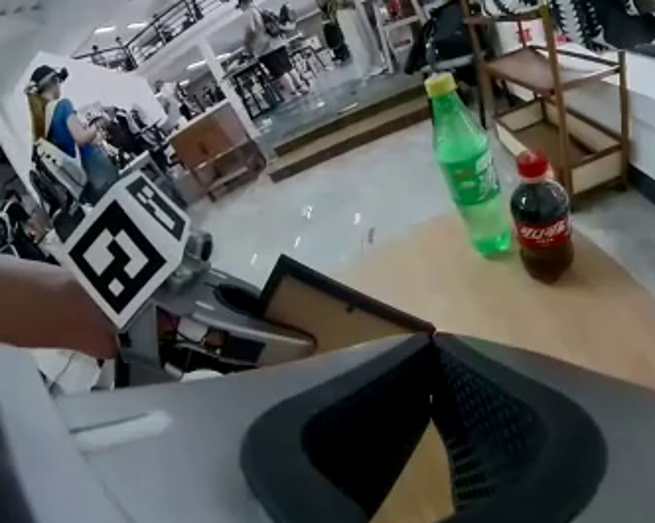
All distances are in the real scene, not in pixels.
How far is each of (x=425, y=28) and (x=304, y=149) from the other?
1454 mm

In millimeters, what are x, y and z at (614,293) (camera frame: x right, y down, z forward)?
(288, 50, 219)

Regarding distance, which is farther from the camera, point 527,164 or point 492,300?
point 492,300

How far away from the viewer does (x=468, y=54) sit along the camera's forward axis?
1.274m

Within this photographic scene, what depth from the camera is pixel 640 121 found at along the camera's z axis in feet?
1.587

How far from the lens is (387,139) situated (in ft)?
6.952

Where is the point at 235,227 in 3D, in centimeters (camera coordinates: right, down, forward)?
(-70.1, -23.8, 237.6)

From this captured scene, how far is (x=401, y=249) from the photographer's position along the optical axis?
0.467 meters

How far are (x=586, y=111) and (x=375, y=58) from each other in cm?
273.4

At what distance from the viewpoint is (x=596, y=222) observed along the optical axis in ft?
2.323

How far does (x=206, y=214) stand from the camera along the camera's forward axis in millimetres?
3107

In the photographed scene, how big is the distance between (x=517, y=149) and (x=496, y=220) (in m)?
1.010

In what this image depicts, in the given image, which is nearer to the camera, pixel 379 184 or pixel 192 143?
pixel 379 184

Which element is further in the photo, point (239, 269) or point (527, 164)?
point (239, 269)

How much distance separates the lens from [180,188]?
363.8 cm

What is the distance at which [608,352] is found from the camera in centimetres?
19.7

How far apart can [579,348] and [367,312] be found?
0.207 meters

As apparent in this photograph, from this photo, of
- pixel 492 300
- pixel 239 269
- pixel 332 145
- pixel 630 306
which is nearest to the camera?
pixel 630 306

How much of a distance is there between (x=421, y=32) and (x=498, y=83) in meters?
0.669

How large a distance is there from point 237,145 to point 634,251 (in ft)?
10.216

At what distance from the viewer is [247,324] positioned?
256 millimetres

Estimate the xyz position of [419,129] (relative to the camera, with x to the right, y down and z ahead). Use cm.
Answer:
(62.7, -96.1, 196.2)

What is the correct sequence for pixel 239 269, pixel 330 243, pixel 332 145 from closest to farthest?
pixel 330 243, pixel 239 269, pixel 332 145
